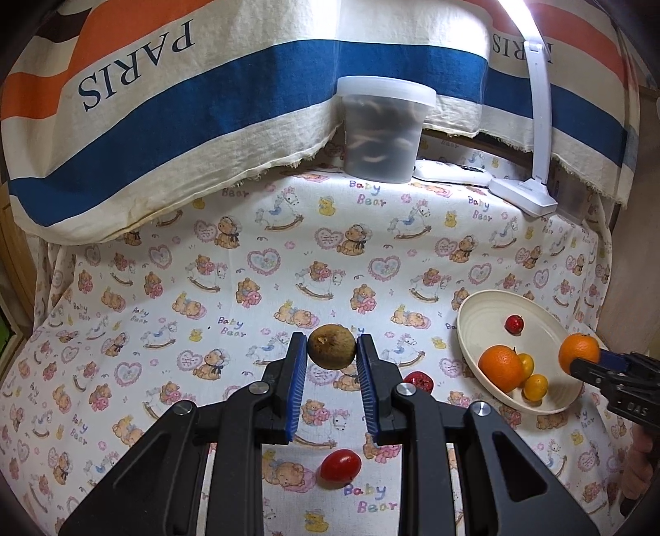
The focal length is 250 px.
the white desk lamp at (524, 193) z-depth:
229 mm
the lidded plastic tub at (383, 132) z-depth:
208 mm
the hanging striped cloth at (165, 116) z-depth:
147 mm
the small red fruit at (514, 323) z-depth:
249 mm
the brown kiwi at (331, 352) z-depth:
112 mm
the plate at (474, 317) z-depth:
273 mm
